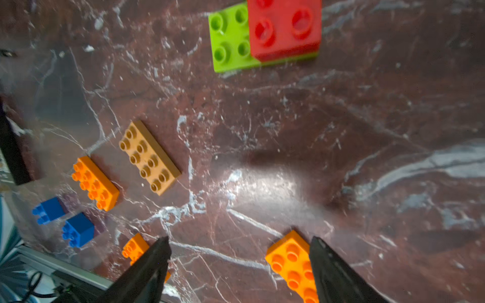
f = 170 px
**Does reaching the lego at pixel column 95, row 183 mean moving the hand left or right?**
Left!

**Project the fingertip-to-tan oblong studded plastic brick at pixel column 147, row 155 vector onto the approach axis: how long is it?**
7.7 cm or so.

**To aim at the tan oblong studded plastic brick at pixel column 147, row 155, where should the TCP go, across and up or down?**
It needs 8.6 cm to the left and 1.2 cm up.

**What's the along-axis gap between the gripper tips and the lego at pixel column 95, row 183?**
I'd say 10.0 cm.

